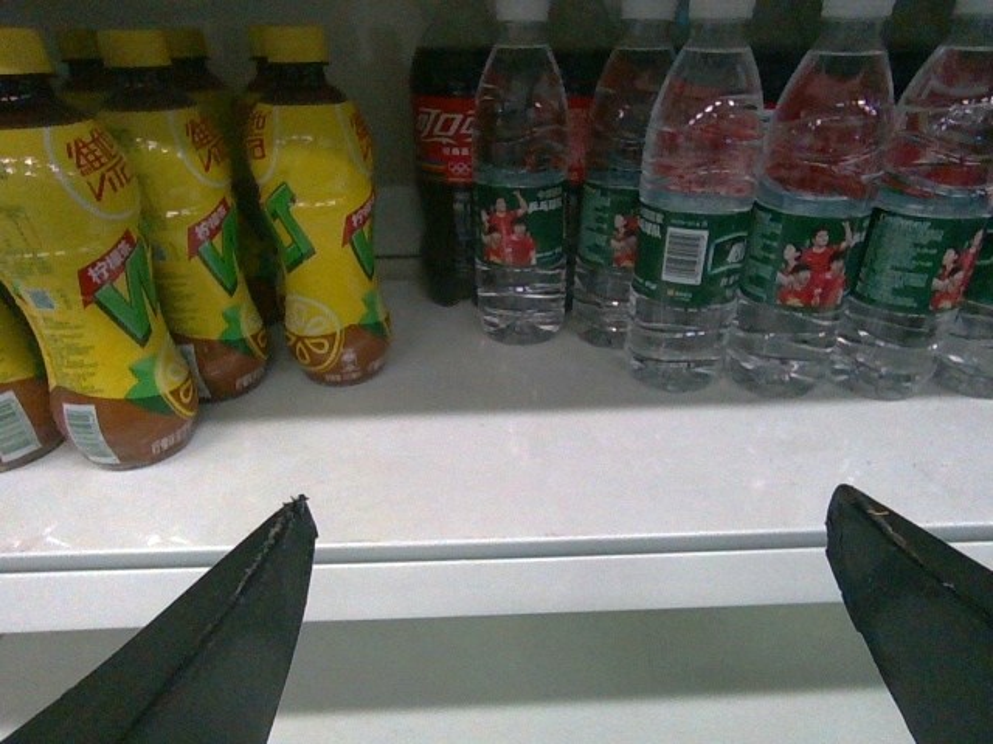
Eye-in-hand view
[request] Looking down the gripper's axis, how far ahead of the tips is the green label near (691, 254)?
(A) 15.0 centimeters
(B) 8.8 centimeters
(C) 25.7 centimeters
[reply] (C)
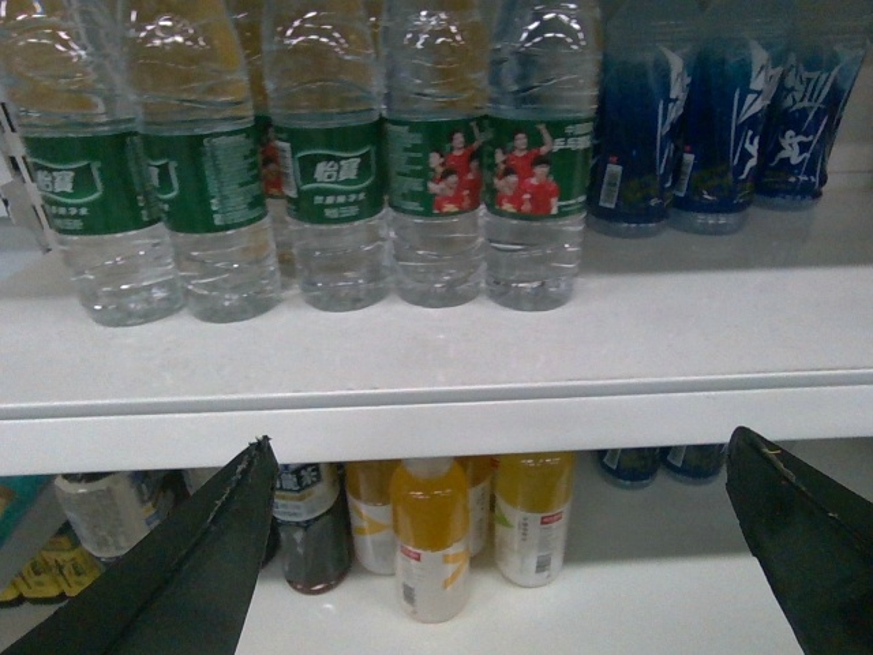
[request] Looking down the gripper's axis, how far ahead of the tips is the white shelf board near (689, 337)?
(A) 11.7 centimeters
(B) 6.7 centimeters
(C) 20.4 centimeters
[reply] (C)
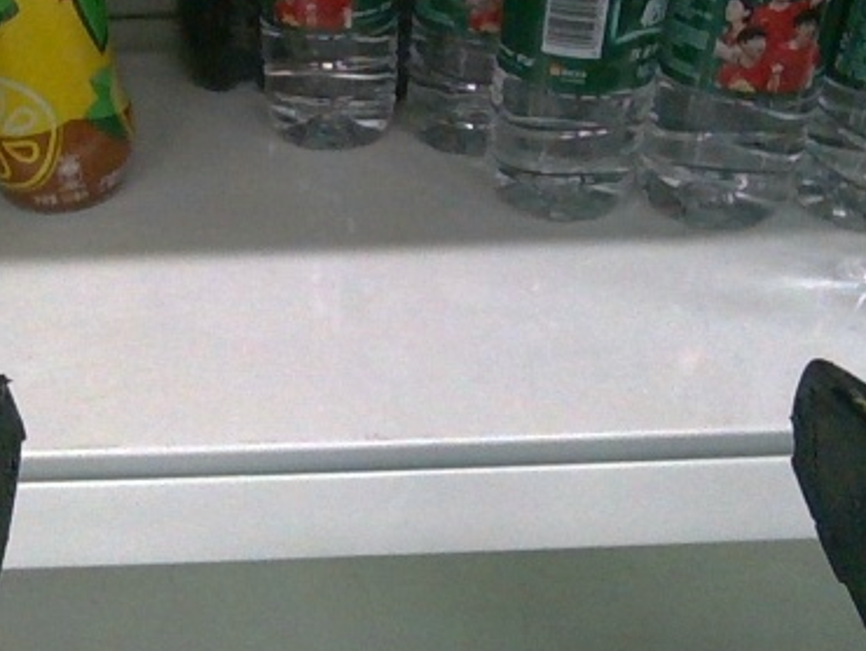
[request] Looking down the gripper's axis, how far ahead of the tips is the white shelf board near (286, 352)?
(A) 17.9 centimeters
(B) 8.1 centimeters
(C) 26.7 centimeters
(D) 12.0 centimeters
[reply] (A)
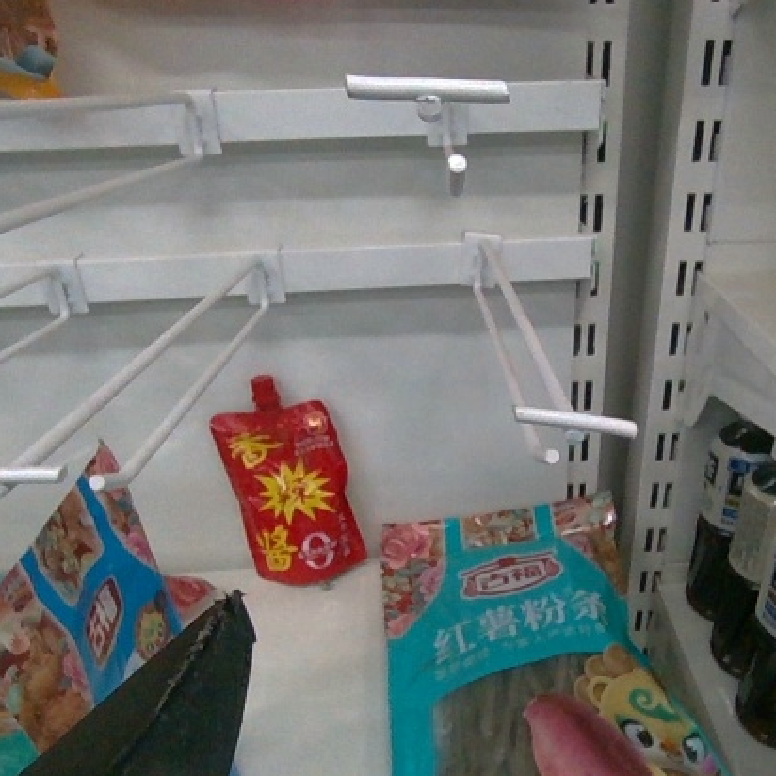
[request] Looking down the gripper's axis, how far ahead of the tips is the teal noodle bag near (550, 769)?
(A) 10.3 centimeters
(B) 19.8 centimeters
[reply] (B)
